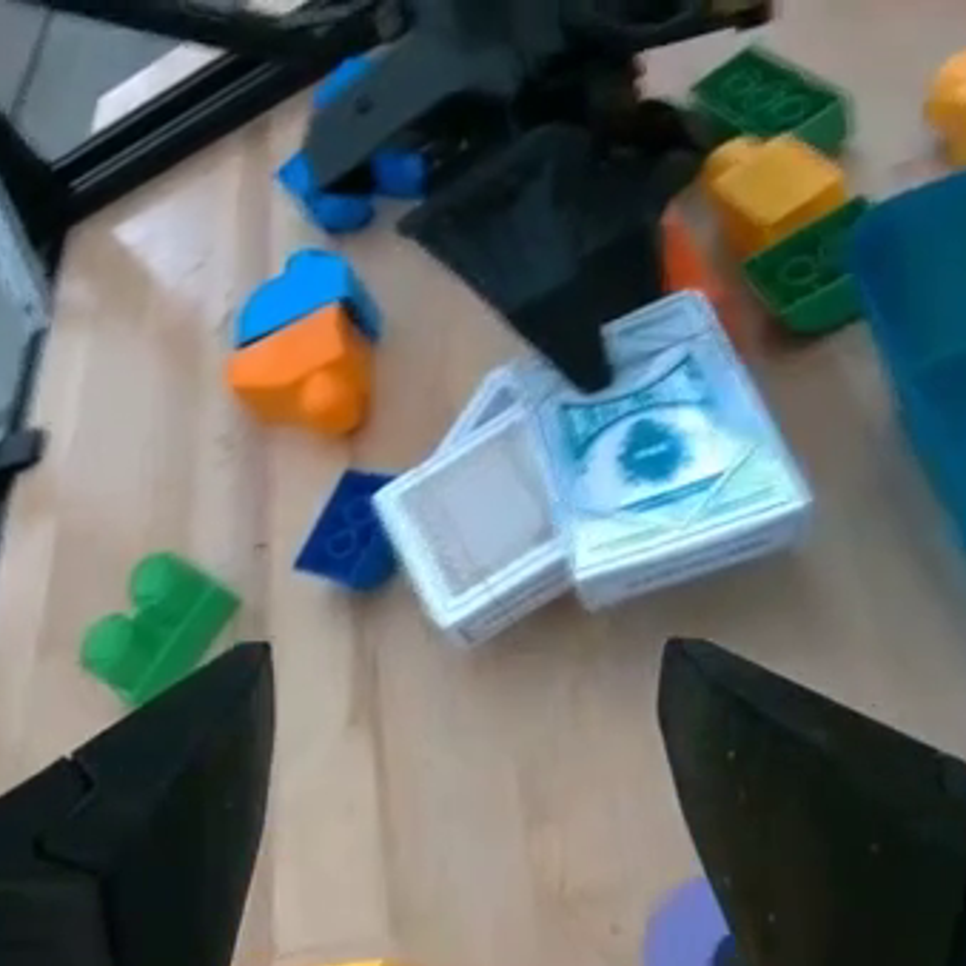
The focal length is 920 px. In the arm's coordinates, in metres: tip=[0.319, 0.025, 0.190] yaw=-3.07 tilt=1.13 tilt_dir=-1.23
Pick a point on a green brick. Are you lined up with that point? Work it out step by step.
Green brick: at (759, 98)
Where the gripper would land if lowered vertically: (698, 918)
Gap right in the picture ≈ 0.088 m
Gap up in the picture ≈ 0.314 m
Picture right, in the arm's axes = (cos(yaw), sin(yaw)) = (cos(-3.07), sin(-3.07)) = (-0.997, -0.072)
Picture up, in the arm's axes = (-sin(yaw), cos(yaw)) = (0.072, -0.997)
Move = gap right · picture right + gap up · picture up = 0.088 · (-0.997, -0.072) + 0.314 · (0.072, -0.997) = (-0.065, -0.319) m
Goal = tip + move = (0.319, 0.025) + (-0.065, -0.319) = (0.254, -0.294) m
Length of the move = √((-0.065)² + (-0.319)²) = 0.326 m
Lined up (within 0.02 m)? 0.326 ≥ 0.02, so no
